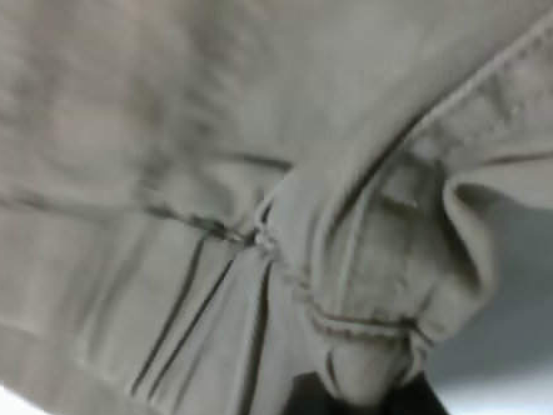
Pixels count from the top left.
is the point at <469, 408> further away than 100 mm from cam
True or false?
true

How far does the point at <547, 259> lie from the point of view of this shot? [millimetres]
174 mm

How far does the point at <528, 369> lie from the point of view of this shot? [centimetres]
17.3 cm

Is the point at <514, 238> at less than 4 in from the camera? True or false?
false

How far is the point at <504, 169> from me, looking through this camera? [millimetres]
175 mm

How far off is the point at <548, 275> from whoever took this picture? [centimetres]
17.3 cm

